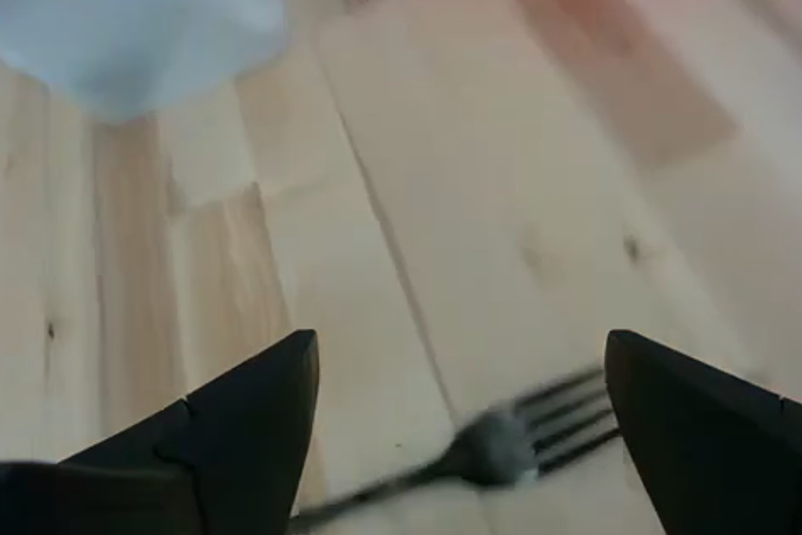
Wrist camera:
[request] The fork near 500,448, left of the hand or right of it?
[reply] Right
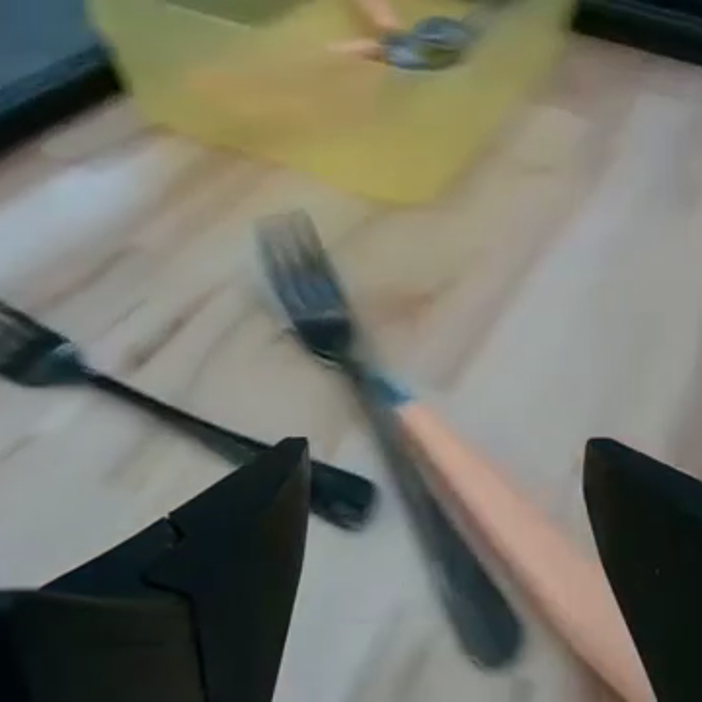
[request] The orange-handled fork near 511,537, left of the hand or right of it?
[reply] Right
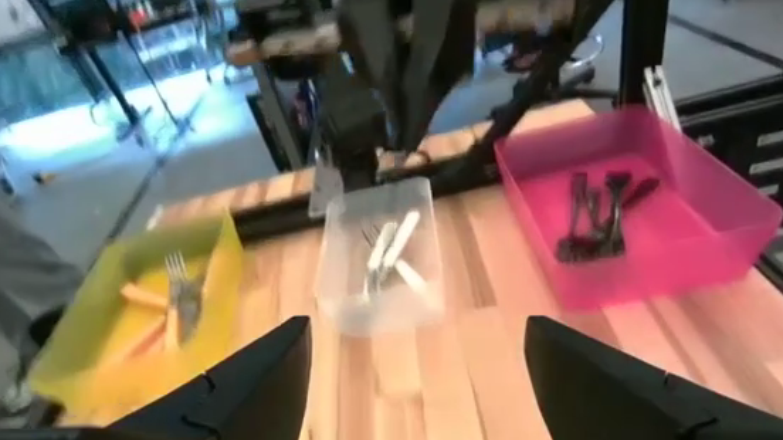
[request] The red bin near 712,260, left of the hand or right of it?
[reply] Right
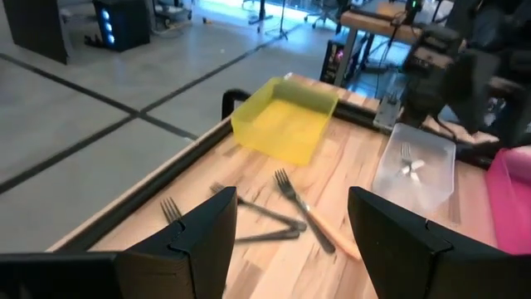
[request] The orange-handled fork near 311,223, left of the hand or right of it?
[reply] Right
